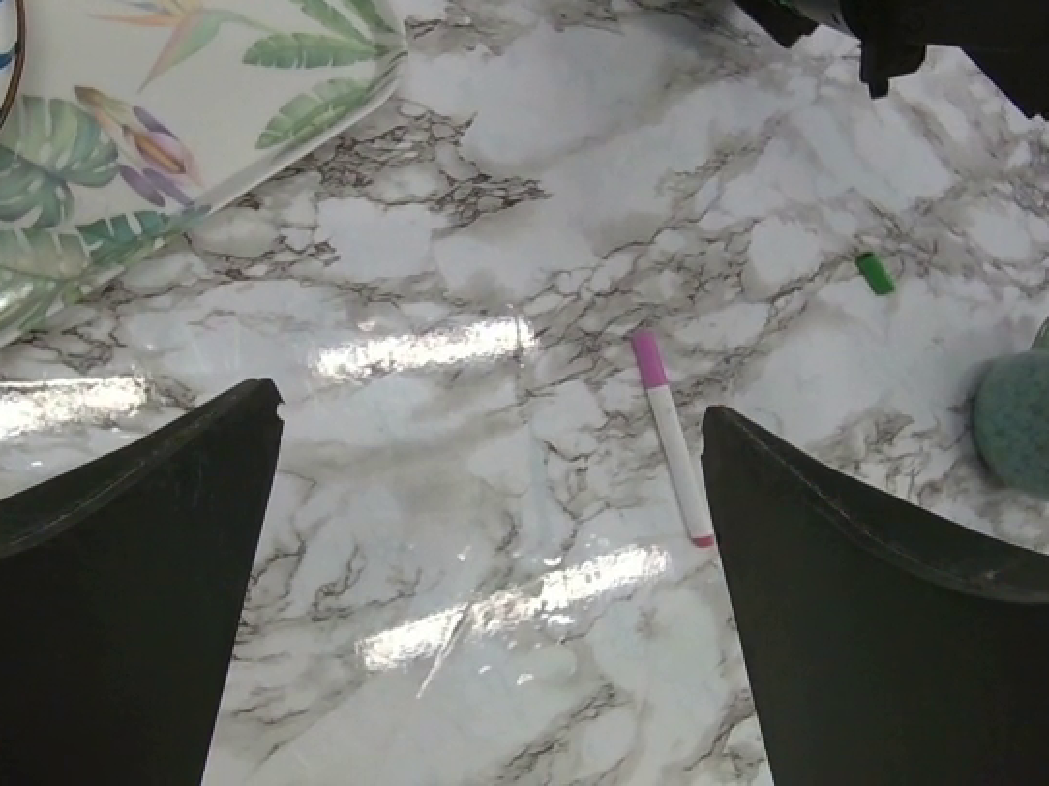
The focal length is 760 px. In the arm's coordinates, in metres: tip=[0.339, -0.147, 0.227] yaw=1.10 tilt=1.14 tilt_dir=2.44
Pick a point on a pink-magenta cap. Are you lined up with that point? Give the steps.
Pink-magenta cap: at (643, 341)
Spot straight below the gripper: (290, 463)
Gap right in the picture ≈ 0.184 m
Gap up in the picture ≈ 0.068 m
Picture right, in the arm's axes = (cos(yaw), sin(yaw)) = (cos(1.10), sin(1.10)) = (0.454, 0.891)
Picture up, in the arm's axes = (-sin(yaw), cos(yaw)) = (-0.891, 0.454)
Move = gap right × picture right + gap up × picture up = 0.184 × (0.454, 0.891) + 0.068 × (-0.891, 0.454) = (0.023, 0.195) m
Goal = tip + move = (0.339, -0.147) + (0.023, 0.195) = (0.362, 0.048) m
Length of the move = √(0.023² + 0.195²) = 0.196 m
Lined up (within 0.02 m)? 0.196 ≥ 0.02, so no
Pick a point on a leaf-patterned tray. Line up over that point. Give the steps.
Leaf-patterned tray: at (206, 49)
Spot straight below the gripper: (290, 463)
Gap right in the picture ≈ -0.050 m
Gap up in the picture ≈ 0.181 m
Picture right, in the arm's axes = (cos(yaw), sin(yaw)) = (cos(1.10), sin(1.10)) = (0.454, 0.891)
Picture up, in the arm's axes = (-sin(yaw), cos(yaw)) = (-0.891, 0.454)
Move = gap right × picture right + gap up × picture up = -0.050 × (0.454, 0.891) + 0.181 × (-0.891, 0.454) = (-0.184, 0.038) m
Goal = tip + move = (0.339, -0.147) + (-0.184, 0.038) = (0.155, -0.109) m
Length of the move = √((-0.184)² + 0.038²) = 0.188 m
Lined up before moving (within 0.02 m)? 0.188 ≥ 0.02, so no
